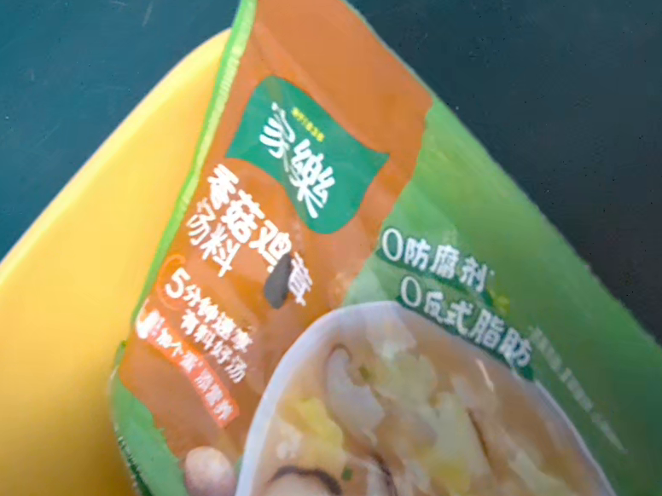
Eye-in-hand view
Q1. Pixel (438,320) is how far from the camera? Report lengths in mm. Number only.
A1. 108

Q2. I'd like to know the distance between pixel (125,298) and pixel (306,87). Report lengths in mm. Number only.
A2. 114

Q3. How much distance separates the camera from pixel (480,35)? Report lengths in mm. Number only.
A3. 190

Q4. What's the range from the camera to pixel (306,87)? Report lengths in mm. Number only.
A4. 123

